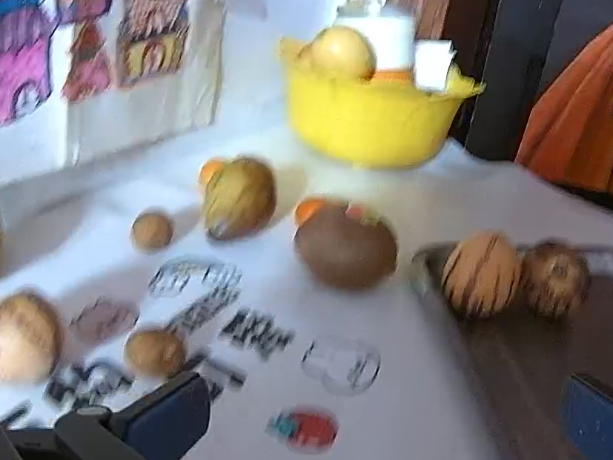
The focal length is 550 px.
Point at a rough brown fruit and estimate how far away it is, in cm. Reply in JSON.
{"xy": [555, 280], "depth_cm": 34.5}
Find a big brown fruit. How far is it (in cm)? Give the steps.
Location: (345, 246)
Opposite edges: (318, 209), (377, 283)
Size in pixels = √((377 - 318)² + (283 - 209)²) = 95 px
Actual size ≈ 6.0 cm
Distance = focal length · actual size / size in pixels = 550 · 6.0 / 95 = 34.7 cm
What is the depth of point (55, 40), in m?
0.30
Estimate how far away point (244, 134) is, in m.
0.56
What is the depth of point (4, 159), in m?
0.29
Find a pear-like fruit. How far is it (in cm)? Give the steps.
Location: (238, 198)
Opposite edges: (202, 201), (277, 194)
Size in pixels = √((277 - 202)² + (201 - 194)²) = 75 px
Actual size ≈ 5.3 cm
Distance = focal length · actual size / size in pixels = 550 · 5.3 / 75 = 38.9 cm
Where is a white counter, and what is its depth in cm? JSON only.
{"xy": [424, 443], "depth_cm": 24.8}
